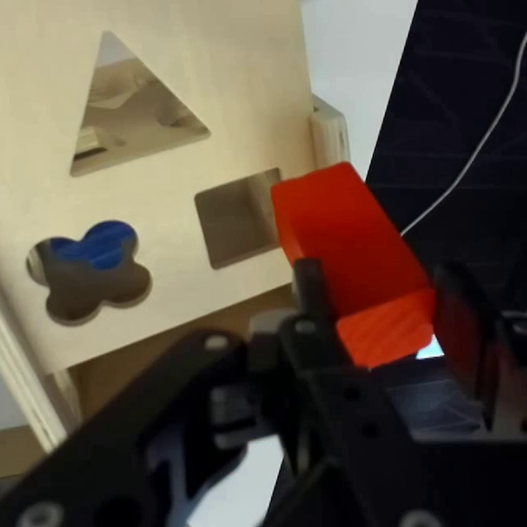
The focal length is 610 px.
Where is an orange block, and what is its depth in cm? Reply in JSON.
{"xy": [338, 230], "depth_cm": 18.2}
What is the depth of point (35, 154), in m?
0.190
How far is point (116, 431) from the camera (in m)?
0.094
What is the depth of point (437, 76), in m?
1.268
